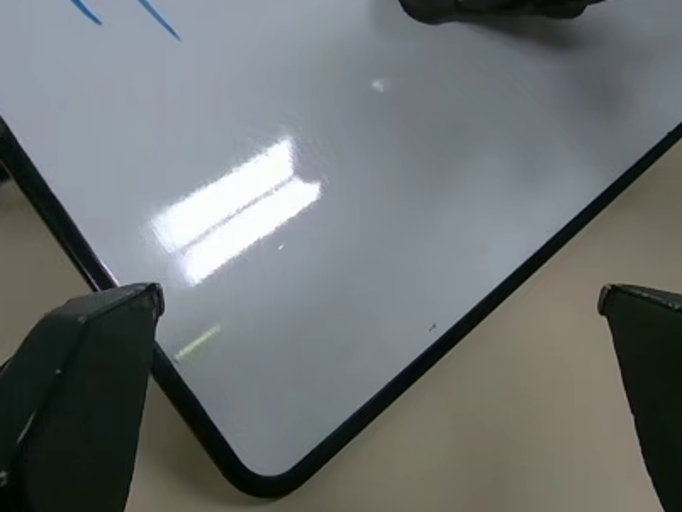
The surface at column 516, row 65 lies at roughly 229 mm from the camera.
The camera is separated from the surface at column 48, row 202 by 156 mm.
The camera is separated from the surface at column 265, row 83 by 186 mm.
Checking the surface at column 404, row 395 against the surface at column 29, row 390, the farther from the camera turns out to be the surface at column 404, row 395.
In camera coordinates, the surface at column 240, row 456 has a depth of 158 mm.
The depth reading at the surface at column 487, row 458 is 180 mm.
